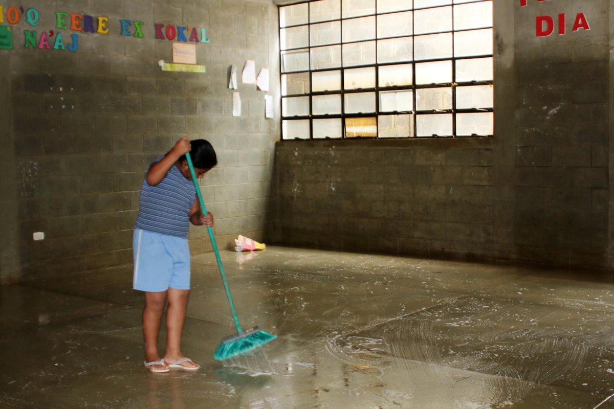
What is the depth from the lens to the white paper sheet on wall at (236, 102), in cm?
882.8
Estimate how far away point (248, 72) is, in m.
8.977
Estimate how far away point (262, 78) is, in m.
9.172
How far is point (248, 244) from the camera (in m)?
8.656
